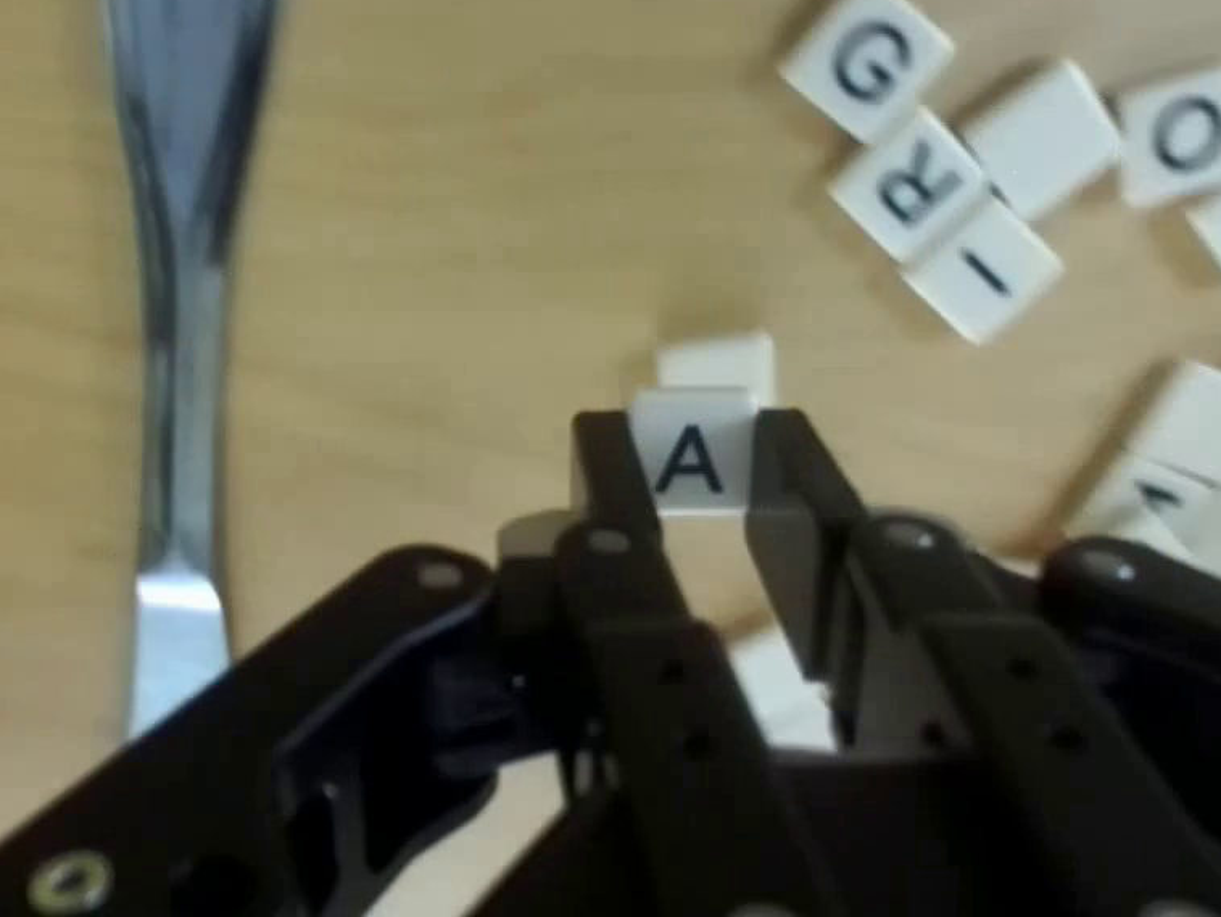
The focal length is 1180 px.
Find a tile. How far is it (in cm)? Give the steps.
Position in the image: (867, 60)
Opposite edges: (821, 19), (918, 100)
Size in pixels = √((918 - 821)² + (100 - 19)²) = 126 px
Real size ≈ 1.9 cm
Distance from the camera = focal length · real size / size in pixels = 1180 · 1.9 / 126 = 17.8 cm
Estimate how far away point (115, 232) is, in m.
0.184
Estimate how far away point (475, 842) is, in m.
0.237
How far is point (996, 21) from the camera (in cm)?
17.6
